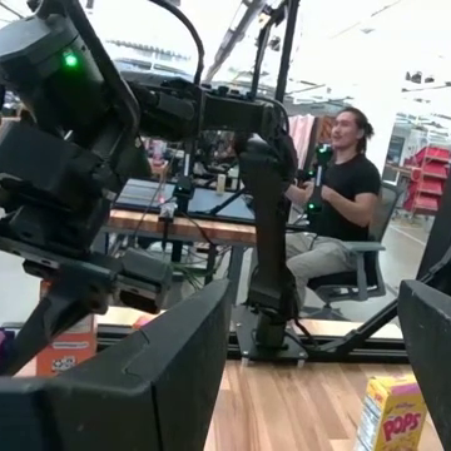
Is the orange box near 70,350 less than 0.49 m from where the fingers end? yep
